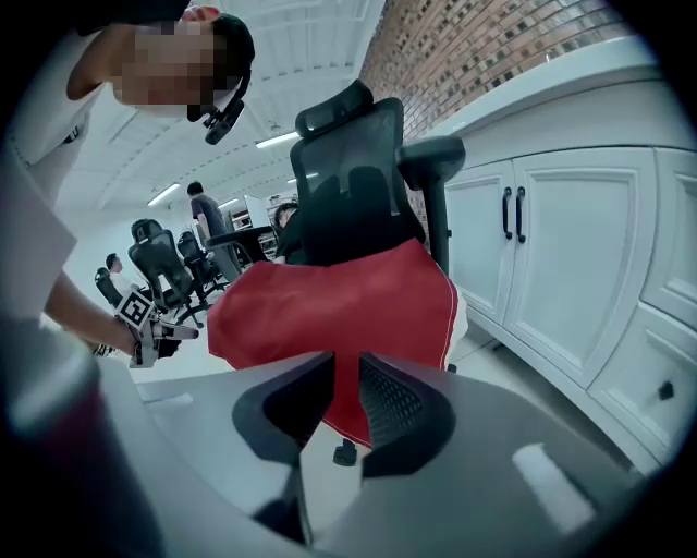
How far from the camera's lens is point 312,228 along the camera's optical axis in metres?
0.605

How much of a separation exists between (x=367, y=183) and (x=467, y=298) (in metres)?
0.491

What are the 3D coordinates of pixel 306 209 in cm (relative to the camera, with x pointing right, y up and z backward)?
(-16.9, 25.3, -61.1)

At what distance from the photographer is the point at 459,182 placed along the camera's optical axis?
0.392 m

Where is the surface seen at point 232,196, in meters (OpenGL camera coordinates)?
(-3.802, 2.522, -4.405)

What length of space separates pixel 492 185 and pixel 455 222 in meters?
0.177

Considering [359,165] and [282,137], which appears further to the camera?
[282,137]

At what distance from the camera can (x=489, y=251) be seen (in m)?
0.358

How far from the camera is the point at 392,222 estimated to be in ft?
1.591

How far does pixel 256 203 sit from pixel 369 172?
152.14 inches

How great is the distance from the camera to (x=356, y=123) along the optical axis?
481 mm

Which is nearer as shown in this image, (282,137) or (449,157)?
(449,157)

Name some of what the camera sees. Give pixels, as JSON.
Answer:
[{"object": "cloth", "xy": [339, 300]}]

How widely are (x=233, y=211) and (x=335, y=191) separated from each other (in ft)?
19.551

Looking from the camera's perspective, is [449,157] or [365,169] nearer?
[449,157]

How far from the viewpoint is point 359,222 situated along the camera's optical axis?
52.7 centimetres

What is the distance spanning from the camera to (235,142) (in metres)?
2.446

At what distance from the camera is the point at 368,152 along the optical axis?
0.476 m
